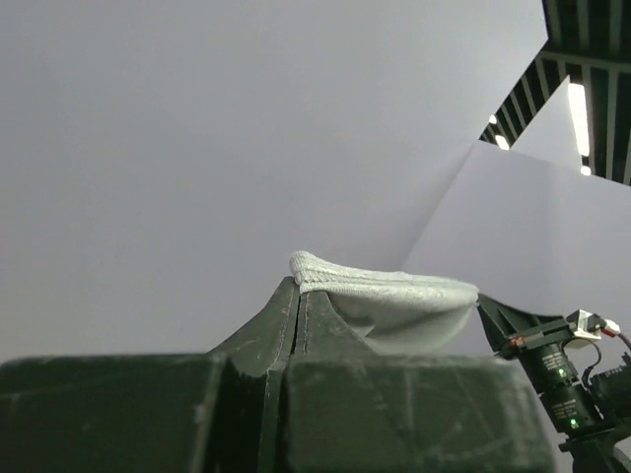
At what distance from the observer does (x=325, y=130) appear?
0.611 metres

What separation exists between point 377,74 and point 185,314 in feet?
1.624

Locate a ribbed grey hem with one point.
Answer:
[394,301]

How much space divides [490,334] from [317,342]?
21.93 inches

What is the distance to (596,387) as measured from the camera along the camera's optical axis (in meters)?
0.472

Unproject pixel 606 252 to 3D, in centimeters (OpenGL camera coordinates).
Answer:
(56.9, -2.1, -75.2)

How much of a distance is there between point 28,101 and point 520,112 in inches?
125.74

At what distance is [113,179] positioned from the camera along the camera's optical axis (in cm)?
44.5

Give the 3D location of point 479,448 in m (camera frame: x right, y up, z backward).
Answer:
(0.013, -0.016, -0.030)

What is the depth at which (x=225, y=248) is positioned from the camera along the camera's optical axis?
1.980 ft

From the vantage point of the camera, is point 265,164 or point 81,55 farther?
point 265,164

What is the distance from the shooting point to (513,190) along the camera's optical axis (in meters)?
0.877

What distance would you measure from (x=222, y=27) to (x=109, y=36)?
0.121 meters

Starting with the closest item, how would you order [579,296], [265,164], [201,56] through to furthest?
[201,56], [265,164], [579,296]

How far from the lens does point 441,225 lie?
955mm

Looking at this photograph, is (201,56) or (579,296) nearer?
(201,56)

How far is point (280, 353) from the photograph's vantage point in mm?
78

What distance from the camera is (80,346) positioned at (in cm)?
52.6
